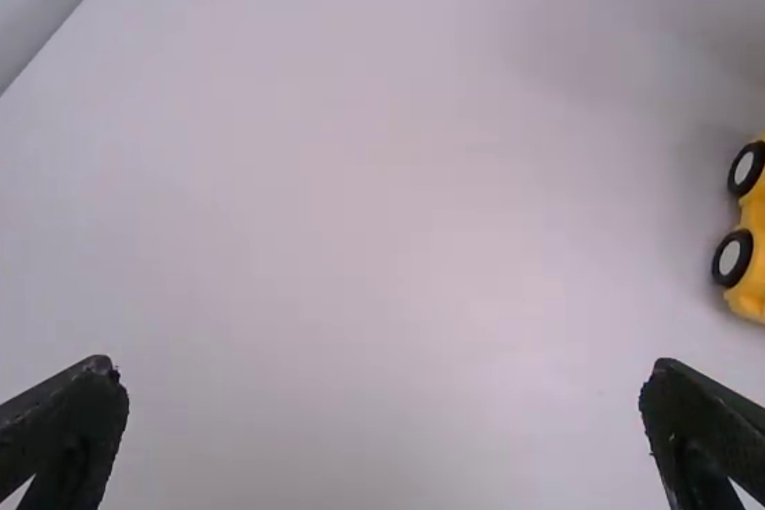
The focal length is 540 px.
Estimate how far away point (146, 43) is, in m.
0.33
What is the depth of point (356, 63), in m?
0.32
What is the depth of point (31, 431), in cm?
7.1
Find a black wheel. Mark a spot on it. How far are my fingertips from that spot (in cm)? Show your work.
Where the fingertips would meet: at (380, 388), depth ≈ 9.5 cm
Black wheel: at (733, 252), depth ≈ 24.5 cm
Forward = object depth - fingertip depth = 24.5 - 9.5 = 15.0 cm
Right of the fingertips ≈ 16.2 cm
Down from the fingertips ≈ -0.7 cm
Total distance = √(forward² + right² + down²) = √(15.0² + 16.2² + (-0.7)²) = 22.1 cm
